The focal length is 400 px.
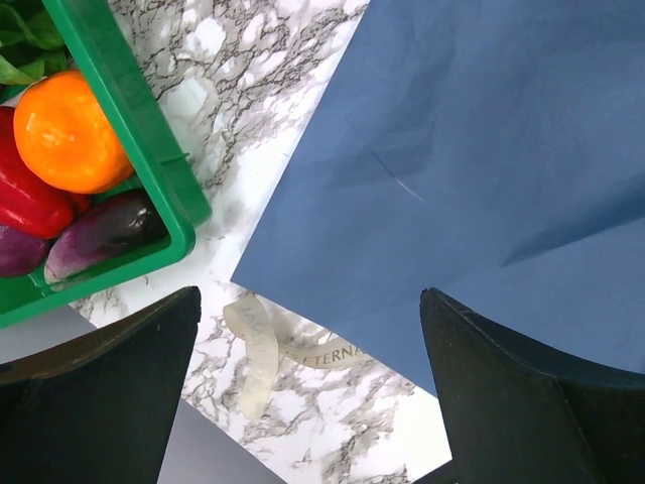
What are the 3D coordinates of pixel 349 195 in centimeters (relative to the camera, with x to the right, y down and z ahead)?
(1.7, -3.6, 27.7)

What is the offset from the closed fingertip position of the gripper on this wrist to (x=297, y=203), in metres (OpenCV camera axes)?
(-0.013, -0.050, 0.136)

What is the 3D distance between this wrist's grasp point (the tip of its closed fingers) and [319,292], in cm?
15.5

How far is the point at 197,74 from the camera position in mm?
274

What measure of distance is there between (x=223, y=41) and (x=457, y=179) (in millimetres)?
180

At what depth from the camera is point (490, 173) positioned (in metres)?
0.250

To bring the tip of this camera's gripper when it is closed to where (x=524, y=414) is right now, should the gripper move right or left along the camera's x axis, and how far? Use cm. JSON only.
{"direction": "right", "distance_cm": 4.4}

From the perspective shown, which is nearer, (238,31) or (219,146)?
(238,31)

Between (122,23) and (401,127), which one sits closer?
(401,127)

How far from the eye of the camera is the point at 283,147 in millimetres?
278

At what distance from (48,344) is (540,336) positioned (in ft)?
1.401

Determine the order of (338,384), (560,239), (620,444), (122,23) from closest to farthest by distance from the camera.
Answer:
1. (620,444)
2. (560,239)
3. (122,23)
4. (338,384)

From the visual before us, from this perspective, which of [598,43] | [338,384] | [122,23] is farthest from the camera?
[338,384]

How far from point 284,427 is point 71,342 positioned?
1.047 ft

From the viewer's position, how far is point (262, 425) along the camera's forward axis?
381 millimetres

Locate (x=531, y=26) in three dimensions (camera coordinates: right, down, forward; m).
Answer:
(0.115, -0.123, 0.218)

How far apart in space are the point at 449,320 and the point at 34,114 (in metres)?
0.278

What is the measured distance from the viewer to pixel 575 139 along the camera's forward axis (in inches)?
9.11

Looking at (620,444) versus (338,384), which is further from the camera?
(338,384)

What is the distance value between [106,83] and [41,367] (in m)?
0.207

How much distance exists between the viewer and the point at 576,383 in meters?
0.060

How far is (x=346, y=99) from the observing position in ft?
0.836

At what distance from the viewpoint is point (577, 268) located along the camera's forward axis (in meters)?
0.255

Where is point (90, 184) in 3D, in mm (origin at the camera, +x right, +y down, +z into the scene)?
(-158, -42, 264)

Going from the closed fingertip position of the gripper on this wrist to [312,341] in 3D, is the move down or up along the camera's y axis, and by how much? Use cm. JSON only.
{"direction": "down", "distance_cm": 6.0}

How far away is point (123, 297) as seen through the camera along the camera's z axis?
0.366 m

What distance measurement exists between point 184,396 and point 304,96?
0.309m
